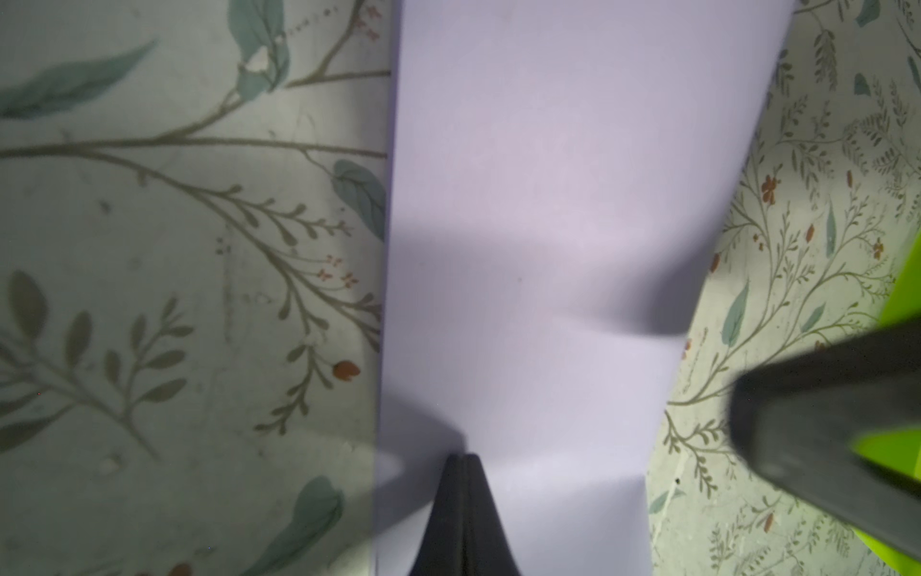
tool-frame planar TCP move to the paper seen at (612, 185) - 41 mm right, 72 mm up.
